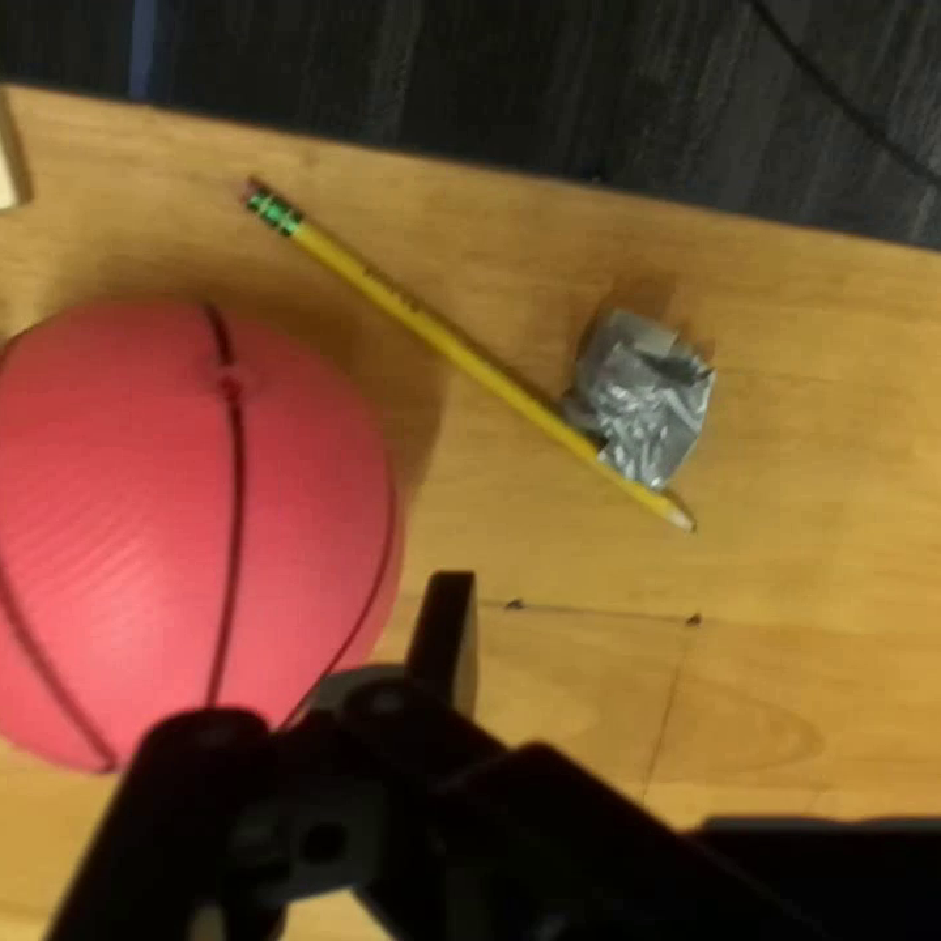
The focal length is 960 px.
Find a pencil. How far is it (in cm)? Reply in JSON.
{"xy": [413, 315], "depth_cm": 29.0}
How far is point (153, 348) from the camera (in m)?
0.21
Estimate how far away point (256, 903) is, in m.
0.11
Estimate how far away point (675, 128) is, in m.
1.17
